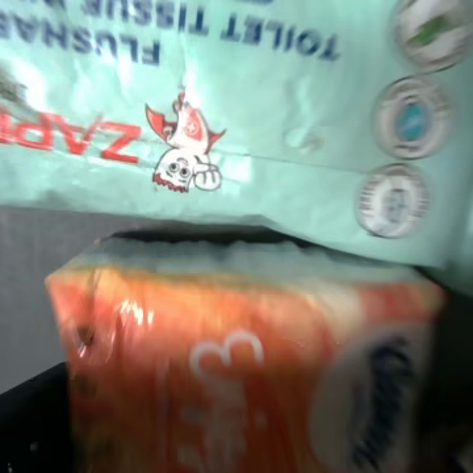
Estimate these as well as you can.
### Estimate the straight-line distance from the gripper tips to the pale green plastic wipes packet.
Close to 2.3 inches.

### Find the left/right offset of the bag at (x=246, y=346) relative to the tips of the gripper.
Best guess: 0.2 inches to the left.

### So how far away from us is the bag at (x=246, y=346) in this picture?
The depth is 3.0 inches.

